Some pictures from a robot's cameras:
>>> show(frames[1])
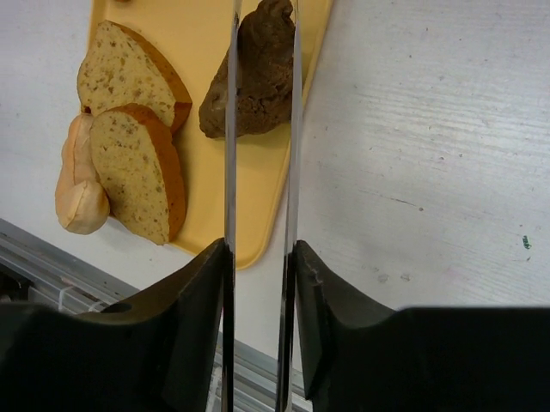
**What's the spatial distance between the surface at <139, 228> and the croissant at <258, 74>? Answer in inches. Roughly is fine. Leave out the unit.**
7

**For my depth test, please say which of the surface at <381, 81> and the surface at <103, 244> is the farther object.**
surface at <103, 244>

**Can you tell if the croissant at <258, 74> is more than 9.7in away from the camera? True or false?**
False

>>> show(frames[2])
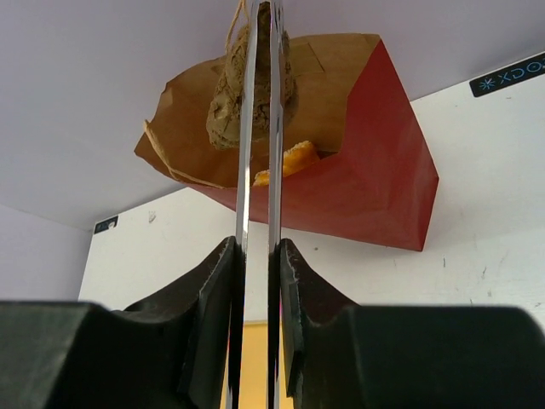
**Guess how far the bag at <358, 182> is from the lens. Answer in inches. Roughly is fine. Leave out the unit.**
12

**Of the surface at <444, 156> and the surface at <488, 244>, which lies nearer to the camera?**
surface at <488, 244>

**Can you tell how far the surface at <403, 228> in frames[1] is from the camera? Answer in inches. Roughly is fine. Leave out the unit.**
9

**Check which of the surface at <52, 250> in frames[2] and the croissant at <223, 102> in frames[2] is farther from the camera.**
surface at <52, 250> in frames[2]

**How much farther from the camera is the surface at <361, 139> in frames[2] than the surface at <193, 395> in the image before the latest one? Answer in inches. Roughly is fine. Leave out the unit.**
8

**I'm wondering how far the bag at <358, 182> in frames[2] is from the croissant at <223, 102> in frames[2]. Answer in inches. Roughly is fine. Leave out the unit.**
6

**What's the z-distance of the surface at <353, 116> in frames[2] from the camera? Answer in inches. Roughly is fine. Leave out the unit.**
11

